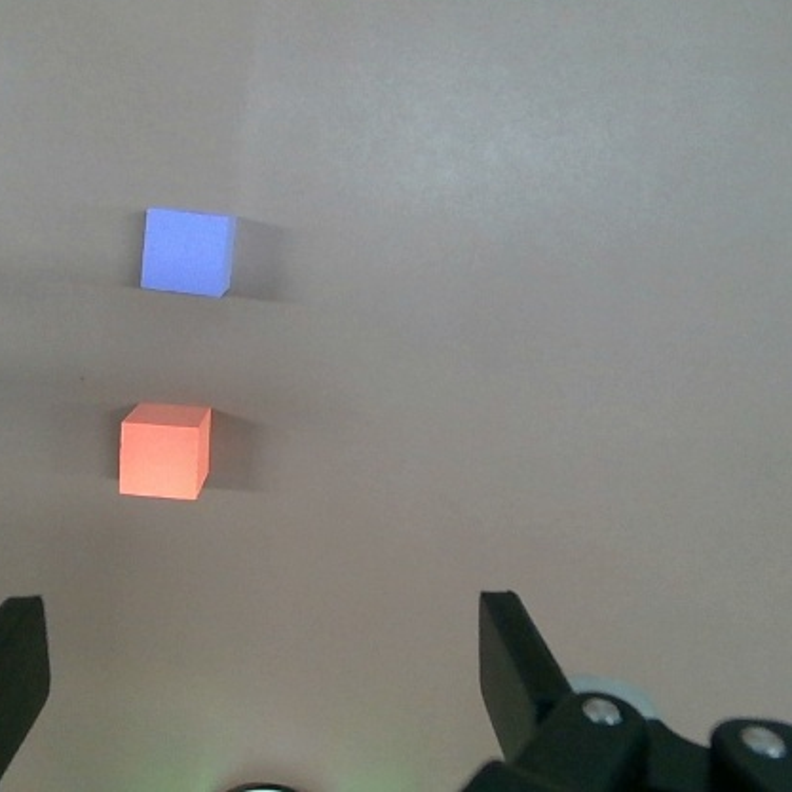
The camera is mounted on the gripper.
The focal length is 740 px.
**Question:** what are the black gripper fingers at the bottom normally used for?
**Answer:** grabbing and holding things

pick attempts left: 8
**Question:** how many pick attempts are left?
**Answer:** 8 attempts

**Question:** Estimate how far the orange block at [166, 452] sits to the left or right of the gripper tips. (Unit: inches) Round it.
**Answer:** Close to 4 in to the left.

**Question:** side-to-side offset of the purple block at [188, 251] from fingertips
(Unit: inches) Round it.
**Answer:** I'd say 3 in to the left.

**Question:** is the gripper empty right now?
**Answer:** yes, it's empty

**Question:** What's the approach-axis offset to the purple block at [188, 251] from the fingertips? (Unit: inches) Round it.
**Answer:** Approx. 15 in.

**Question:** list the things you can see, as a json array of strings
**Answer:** ["blue cube", "orange cube", "black gripper fingers", "grey surface"]

